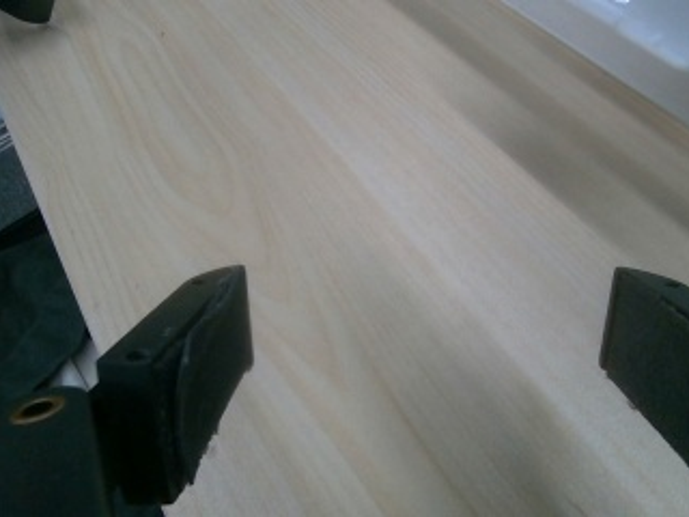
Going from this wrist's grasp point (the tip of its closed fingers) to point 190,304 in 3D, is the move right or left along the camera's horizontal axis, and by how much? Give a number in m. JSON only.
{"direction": "left", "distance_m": 0.044}

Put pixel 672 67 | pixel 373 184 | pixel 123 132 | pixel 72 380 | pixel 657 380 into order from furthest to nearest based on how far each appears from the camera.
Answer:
pixel 72 380 > pixel 123 132 > pixel 373 184 > pixel 672 67 > pixel 657 380

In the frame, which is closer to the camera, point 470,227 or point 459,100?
point 470,227

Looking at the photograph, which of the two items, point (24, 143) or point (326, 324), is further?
point (24, 143)

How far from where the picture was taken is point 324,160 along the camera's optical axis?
0.184 meters

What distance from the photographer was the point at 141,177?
0.650ft

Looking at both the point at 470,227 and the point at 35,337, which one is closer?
the point at 470,227

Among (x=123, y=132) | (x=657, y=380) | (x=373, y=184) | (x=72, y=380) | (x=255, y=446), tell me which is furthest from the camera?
(x=72, y=380)

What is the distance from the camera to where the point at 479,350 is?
0.140 metres

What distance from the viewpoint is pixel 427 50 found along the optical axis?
19.9cm

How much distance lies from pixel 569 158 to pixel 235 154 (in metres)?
0.129

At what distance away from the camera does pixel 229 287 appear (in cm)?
9.1

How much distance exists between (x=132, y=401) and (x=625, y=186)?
16.0 centimetres

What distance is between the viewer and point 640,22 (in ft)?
0.372

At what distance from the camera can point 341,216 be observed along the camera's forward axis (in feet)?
0.561

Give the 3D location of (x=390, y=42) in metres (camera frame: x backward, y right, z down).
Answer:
(-0.206, 0.021, -0.096)

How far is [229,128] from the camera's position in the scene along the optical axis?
201 mm

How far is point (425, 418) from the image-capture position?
0.135 meters

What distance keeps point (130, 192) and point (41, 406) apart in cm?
14.3

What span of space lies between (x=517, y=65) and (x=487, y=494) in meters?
0.159

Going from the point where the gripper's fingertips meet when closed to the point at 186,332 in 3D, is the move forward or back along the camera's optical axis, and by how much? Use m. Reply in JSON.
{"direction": "back", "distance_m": 0.036}

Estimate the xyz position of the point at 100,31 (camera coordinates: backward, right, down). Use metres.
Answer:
(-0.249, -0.125, -0.117)

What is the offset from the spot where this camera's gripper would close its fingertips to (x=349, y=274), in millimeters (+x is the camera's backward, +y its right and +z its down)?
(-49, -16, -1)

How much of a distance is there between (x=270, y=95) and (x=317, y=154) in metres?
0.041

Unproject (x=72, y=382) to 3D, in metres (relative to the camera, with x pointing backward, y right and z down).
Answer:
(-0.238, -0.132, 0.060)

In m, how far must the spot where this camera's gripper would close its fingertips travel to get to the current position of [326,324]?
0.051

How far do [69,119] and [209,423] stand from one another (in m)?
0.197
